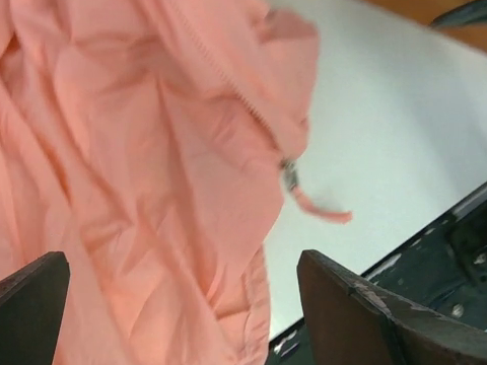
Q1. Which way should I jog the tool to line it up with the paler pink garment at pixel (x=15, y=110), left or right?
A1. left

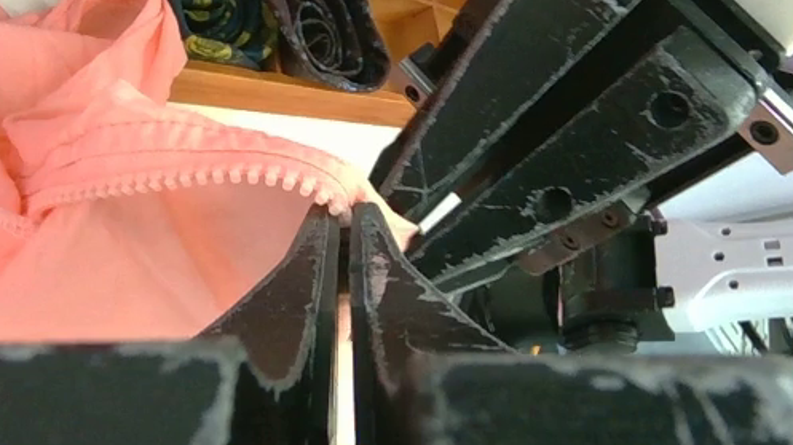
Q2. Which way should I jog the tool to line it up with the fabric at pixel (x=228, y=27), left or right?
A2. left

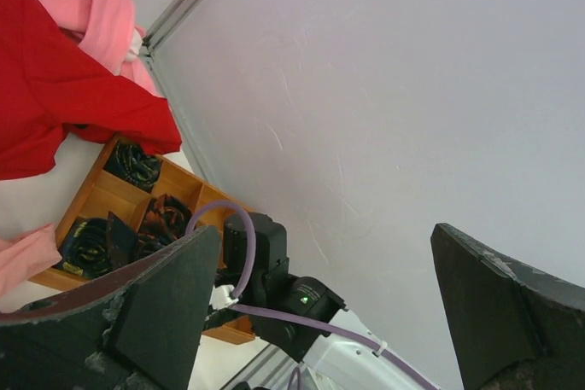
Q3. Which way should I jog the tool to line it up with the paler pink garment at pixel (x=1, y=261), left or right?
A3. left

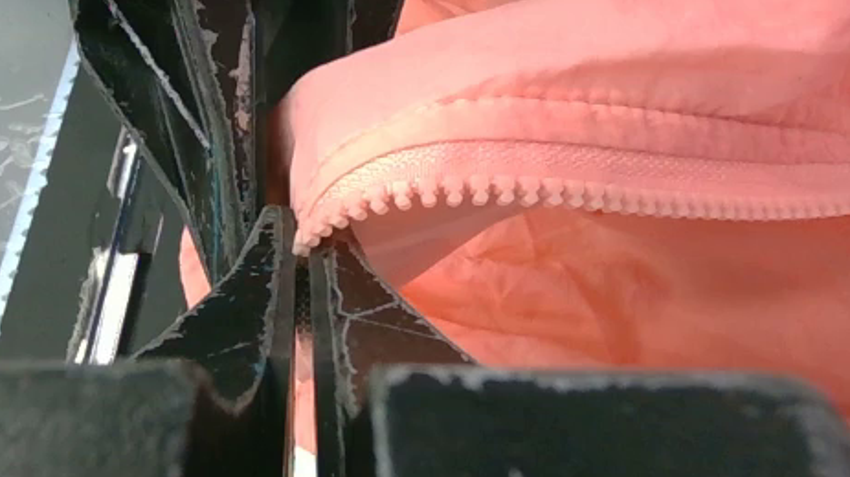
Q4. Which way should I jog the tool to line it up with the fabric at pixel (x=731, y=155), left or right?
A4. right

